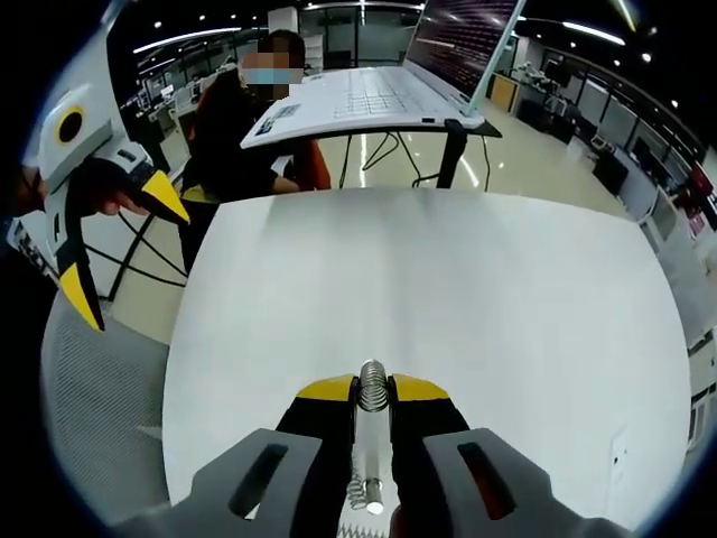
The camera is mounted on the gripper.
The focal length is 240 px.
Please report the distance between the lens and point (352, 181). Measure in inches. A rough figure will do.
66 in
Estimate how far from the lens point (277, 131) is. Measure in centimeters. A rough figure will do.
20 cm
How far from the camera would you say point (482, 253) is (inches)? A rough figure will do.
11 in
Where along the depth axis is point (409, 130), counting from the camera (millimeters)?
214 mm
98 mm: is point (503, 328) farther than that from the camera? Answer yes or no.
Yes
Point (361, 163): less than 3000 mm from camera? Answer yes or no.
Yes
